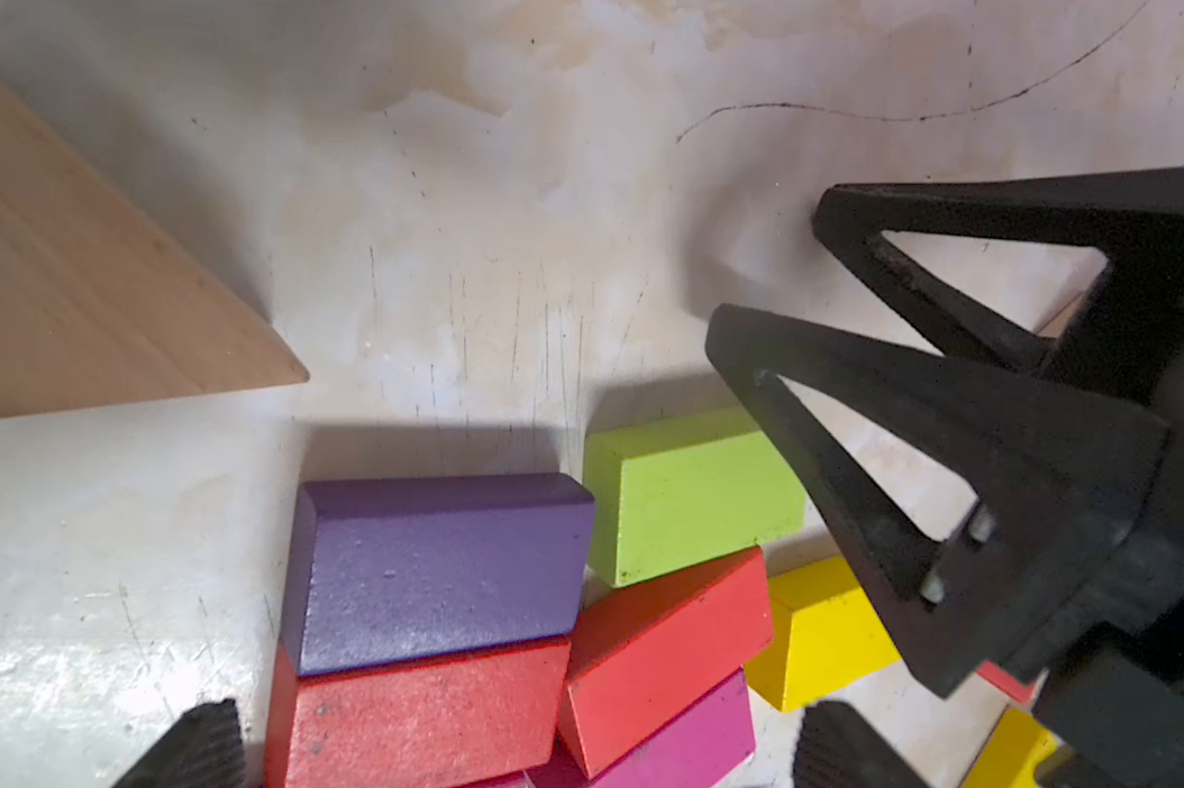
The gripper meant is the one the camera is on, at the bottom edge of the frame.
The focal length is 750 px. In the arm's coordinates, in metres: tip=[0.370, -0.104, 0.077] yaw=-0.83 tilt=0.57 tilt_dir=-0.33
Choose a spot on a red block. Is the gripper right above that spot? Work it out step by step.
Red block: at (676, 630)
Spot straight below the gripper: (372, 567)
Offset right in the picture ≈ 0.074 m
Offset up in the picture ≈ -0.036 m
Picture right, in the arm's axes = (cos(yaw), sin(yaw)) = (cos(-0.83), sin(-0.83)) = (0.675, -0.738)
Picture up, in the arm's axes = (-sin(yaw), cos(yaw)) = (0.738, 0.675)
Move = offset right * picture right + offset up * picture up = 0.074 * (0.675, -0.738) + (-0.036) * (0.738, 0.675) = (0.023, -0.079) m
Target = tip + move = (0.370, -0.104) + (0.023, -0.079) = (0.393, -0.183) m
Distance to move = sqrt(0.023^2 + (-0.079)^2) = 0.082 m
Lined up (within 0.02 m)? 0.082 >= 0.02, so no
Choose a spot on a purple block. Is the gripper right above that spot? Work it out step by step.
Purple block: at (429, 565)
Spot straight below the gripper: (372, 567)
Offset right in the picture ≈ 0.011 m
Offset up in the picture ≈ -0.003 m
Picture right, in the arm's axes = (cos(yaw), sin(yaw)) = (cos(-0.83), sin(-0.83)) = (0.675, -0.738)
Picture up, in the arm's axes = (-sin(yaw), cos(yaw)) = (0.738, 0.675)
Move = offset right * picture right + offset up * picture up = 0.011 * (0.675, -0.738) + (-0.003) * (0.738, 0.675) = (0.005, -0.010) m
Target = tip + move = (0.370, -0.104) + (0.005, -0.010) = (0.375, -0.114) m
Distance to move = sqrt(0.005^2 + (-0.010)^2) = 0.011 m
Lined up (within 0.02 m)? 0.011 < 0.02, so yes
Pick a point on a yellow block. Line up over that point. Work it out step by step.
Yellow block: at (834, 644)
Spot straight below the gripper: (372, 567)
Offset right in the picture ≈ 0.134 m
Offset up in the picture ≈ -0.058 m
Picture right, in the arm's axes = (cos(yaw), sin(yaw)) = (cos(-0.83), sin(-0.83)) = (0.675, -0.738)
Picture up, in the arm's axes = (-sin(yaw), cos(yaw)) = (0.738, 0.675)
Move = offset right * picture right + offset up * picture up = 0.134 * (0.675, -0.738) + (-0.058) * (0.738, 0.675) = (0.048, -0.138) m
Target = tip + move = (0.370, -0.104) + (0.048, -0.138) = (0.418, -0.242) m
Distance to move = sqrt(0.048^2 + (-0.138)^2) = 0.146 m
Lined up before the move (within 0.02 m)? 0.146 >= 0.02, so no
